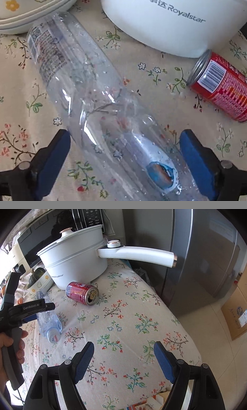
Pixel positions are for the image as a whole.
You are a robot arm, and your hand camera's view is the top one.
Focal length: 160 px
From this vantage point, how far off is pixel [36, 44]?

12.0 cm

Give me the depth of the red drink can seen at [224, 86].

14.0 cm

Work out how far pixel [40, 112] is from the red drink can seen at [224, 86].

18.7 cm

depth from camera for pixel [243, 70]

21.1 cm

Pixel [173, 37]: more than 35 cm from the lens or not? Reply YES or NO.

NO

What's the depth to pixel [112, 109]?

11.0 cm

